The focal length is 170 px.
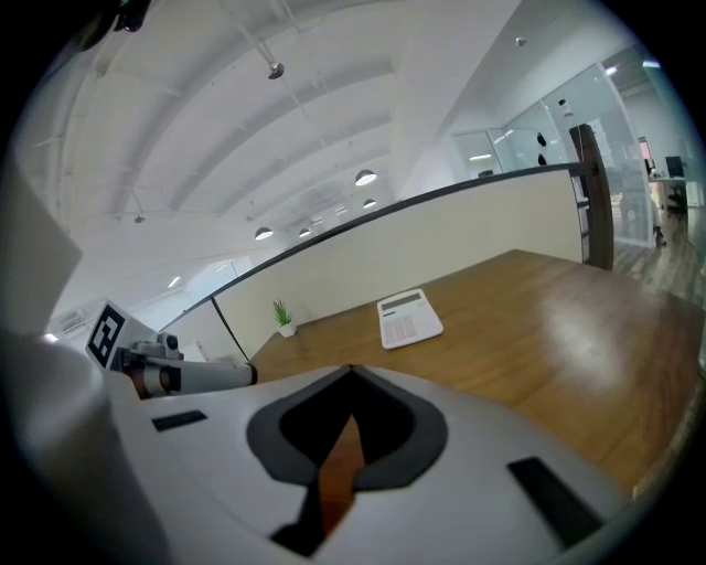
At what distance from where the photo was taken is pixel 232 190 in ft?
10.395

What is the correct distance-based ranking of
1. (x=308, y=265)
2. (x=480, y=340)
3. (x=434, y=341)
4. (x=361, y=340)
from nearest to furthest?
(x=480, y=340), (x=434, y=341), (x=361, y=340), (x=308, y=265)

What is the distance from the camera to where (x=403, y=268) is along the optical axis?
0.523 m

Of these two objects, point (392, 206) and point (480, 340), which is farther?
point (392, 206)

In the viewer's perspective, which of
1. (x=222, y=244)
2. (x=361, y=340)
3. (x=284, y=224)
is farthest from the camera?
(x=284, y=224)

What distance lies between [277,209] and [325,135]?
253.9 centimetres

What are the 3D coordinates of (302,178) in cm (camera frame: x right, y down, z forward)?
(-130.8, -269.3, 380.8)

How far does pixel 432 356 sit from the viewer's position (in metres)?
0.241

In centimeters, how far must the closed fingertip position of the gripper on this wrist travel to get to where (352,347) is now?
26.6

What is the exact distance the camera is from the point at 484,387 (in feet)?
0.501

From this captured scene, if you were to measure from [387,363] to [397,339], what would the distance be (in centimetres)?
5.3

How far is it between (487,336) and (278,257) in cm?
62.6

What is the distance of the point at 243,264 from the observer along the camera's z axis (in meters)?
5.305

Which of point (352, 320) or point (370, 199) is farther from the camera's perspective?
point (370, 199)

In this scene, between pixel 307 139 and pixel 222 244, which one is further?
pixel 222 244

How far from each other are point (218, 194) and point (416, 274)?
4734 millimetres

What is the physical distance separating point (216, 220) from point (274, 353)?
16.941 ft

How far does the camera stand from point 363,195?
4.573 m

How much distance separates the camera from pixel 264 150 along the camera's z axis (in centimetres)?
261.1

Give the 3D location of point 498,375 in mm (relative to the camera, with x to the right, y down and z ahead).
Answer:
(185, 120, 156)

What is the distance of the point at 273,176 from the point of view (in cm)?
336.0

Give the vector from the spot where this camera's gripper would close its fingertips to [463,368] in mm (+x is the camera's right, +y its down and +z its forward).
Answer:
(163, 68, 88)

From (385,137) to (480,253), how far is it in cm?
443.5

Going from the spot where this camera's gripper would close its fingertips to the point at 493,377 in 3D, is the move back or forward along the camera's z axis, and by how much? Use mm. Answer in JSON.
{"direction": "forward", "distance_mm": 51}

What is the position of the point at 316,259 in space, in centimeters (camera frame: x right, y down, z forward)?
(-12.6, -7.5, 55.1)

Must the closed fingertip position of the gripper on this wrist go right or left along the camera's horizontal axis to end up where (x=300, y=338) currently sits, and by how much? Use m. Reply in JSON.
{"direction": "left", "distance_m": 0.162}

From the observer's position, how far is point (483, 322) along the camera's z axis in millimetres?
252
